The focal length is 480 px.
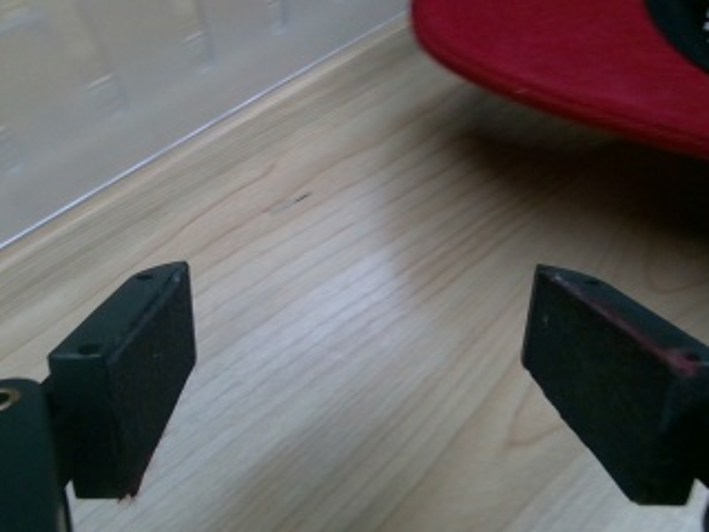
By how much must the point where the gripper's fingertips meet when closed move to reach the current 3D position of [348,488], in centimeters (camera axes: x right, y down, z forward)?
(-0.1, 5.2, 1.2)

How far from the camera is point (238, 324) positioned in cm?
15.0

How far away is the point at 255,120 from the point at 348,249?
0.263ft

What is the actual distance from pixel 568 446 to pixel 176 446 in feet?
0.351

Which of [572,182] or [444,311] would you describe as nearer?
[444,311]

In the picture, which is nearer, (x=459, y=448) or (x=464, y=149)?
(x=459, y=448)

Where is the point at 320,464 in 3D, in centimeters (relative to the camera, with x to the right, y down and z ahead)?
(-0.9, 5.3, 12.7)

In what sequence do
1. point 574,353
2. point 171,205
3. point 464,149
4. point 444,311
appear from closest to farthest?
point 574,353
point 444,311
point 171,205
point 464,149

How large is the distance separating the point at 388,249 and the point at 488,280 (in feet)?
0.115

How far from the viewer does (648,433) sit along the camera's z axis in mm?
69

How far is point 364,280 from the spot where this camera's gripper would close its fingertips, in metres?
0.050

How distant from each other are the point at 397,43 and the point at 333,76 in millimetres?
43

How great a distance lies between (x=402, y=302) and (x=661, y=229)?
0.101 metres

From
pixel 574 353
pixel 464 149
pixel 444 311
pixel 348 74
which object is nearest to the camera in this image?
pixel 574 353

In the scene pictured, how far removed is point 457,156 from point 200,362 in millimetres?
129

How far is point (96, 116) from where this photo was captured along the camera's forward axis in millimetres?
158

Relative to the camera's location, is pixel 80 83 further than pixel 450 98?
No

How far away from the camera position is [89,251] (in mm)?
163

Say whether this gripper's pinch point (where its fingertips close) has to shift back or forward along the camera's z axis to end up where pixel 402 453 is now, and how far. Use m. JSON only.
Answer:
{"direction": "forward", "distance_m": 0.018}

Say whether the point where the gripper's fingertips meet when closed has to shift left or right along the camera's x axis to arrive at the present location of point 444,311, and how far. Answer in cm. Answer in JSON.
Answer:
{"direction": "right", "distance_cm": 2.9}

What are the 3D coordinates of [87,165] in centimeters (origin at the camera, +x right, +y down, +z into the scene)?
(-9.8, -3.7, 16.7)

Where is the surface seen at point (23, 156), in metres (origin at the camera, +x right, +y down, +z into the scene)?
(-0.108, -0.036, 0.147)

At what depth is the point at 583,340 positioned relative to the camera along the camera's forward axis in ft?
0.266

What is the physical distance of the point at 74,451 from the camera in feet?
0.202

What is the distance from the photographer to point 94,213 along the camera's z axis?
172mm

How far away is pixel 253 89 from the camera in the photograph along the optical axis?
0.207m

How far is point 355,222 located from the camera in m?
0.176
